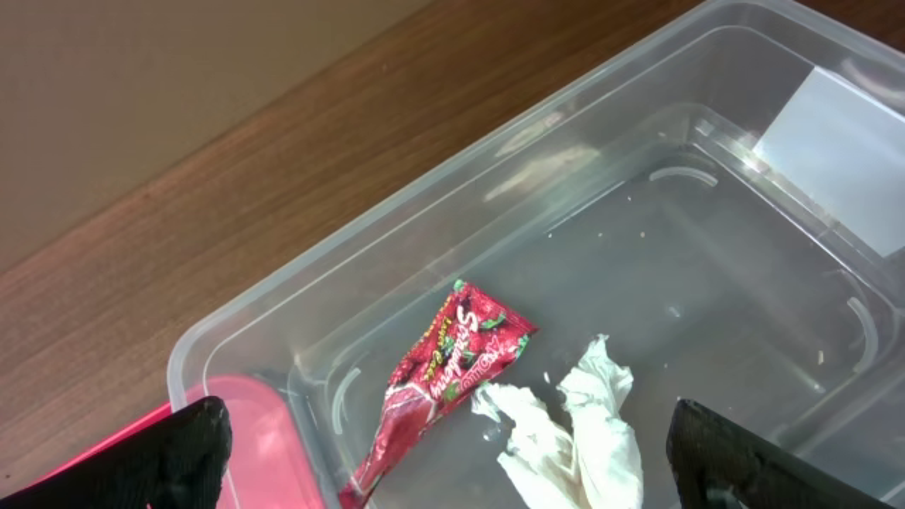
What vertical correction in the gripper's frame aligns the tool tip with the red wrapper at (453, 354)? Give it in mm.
83 mm down
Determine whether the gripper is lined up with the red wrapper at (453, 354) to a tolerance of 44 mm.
No
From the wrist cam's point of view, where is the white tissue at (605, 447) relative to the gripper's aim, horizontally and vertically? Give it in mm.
70 mm to the right / 93 mm down
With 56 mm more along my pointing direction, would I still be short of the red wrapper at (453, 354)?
Yes
